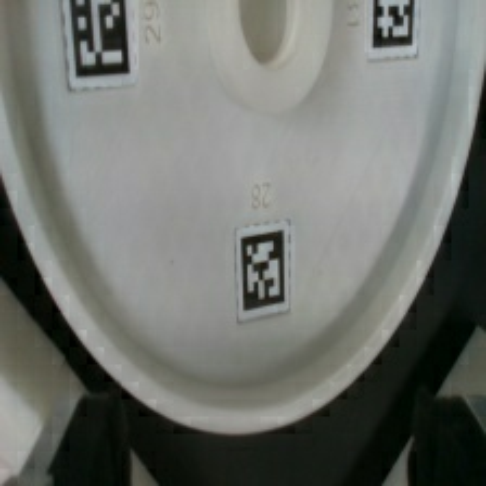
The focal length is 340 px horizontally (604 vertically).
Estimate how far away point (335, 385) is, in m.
0.159
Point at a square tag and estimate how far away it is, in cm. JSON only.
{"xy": [263, 252], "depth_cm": 15.3}
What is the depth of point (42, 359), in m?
0.140
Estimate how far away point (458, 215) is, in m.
0.177
